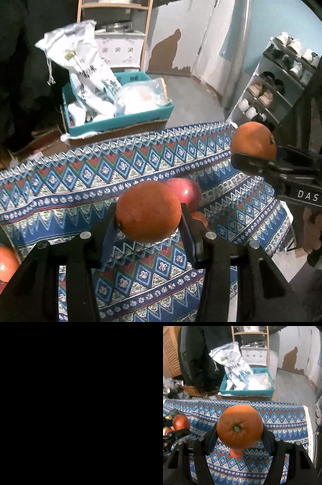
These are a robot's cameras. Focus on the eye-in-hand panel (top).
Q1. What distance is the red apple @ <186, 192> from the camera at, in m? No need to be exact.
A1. 0.24

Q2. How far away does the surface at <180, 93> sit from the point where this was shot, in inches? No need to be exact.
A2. 53

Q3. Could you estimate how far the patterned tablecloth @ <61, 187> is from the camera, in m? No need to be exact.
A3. 0.23

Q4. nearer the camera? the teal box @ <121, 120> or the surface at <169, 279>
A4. surface at <169, 279>

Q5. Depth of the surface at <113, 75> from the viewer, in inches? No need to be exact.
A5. 20

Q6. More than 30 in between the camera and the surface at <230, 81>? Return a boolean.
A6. true

